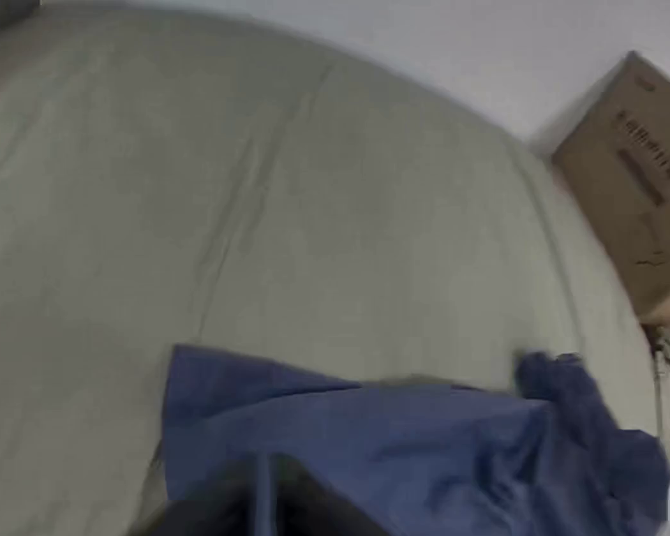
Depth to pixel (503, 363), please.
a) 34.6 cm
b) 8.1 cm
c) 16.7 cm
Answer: a) 34.6 cm
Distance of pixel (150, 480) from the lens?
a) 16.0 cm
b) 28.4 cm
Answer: a) 16.0 cm
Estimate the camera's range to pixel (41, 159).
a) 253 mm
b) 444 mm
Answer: a) 253 mm
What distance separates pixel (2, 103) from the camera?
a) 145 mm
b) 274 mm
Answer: b) 274 mm
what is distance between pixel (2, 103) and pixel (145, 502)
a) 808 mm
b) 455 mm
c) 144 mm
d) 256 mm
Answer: b) 455 mm
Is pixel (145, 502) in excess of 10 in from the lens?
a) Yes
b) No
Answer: b) No
